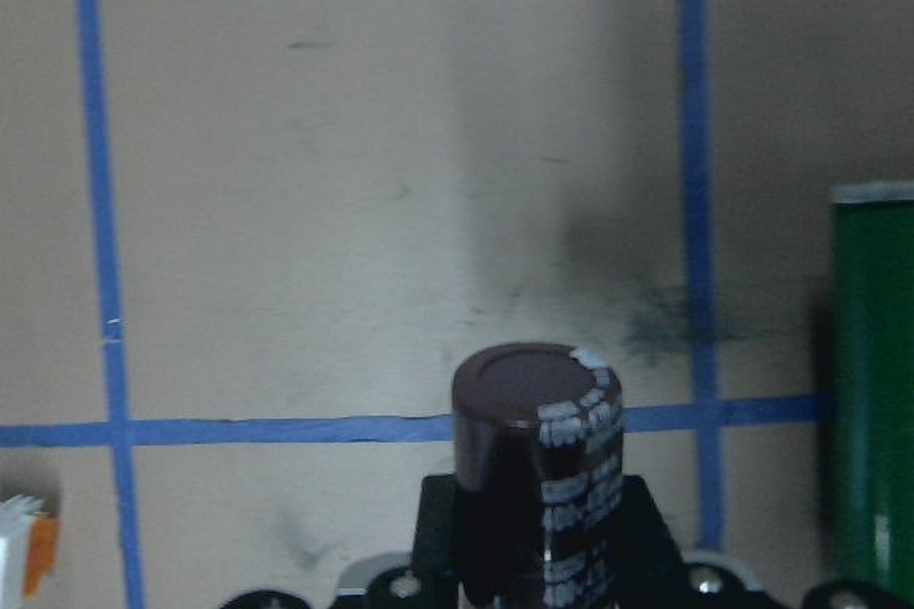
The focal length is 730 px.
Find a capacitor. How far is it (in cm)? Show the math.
Location: (538, 414)
Endpoints: (457, 489), (619, 489)
Span in the image = 619 - 457 = 162 px
Physical span ≈ 2.9 cm
Distance from the camera = focal length · physical span / span in the image = 730 · 2.9 / 162 = 13.1 cm
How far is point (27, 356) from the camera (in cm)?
31.2
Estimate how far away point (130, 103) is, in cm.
29.9
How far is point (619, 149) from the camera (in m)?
0.277
